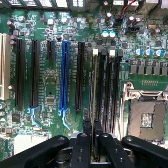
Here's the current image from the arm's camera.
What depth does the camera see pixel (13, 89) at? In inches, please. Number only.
7.4
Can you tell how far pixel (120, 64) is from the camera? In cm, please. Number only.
18.8
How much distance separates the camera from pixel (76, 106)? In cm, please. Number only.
18.2
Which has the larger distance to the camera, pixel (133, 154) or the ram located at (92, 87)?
ram located at (92, 87)
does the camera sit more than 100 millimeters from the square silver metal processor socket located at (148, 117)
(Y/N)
Y.
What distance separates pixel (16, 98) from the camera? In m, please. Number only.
0.180
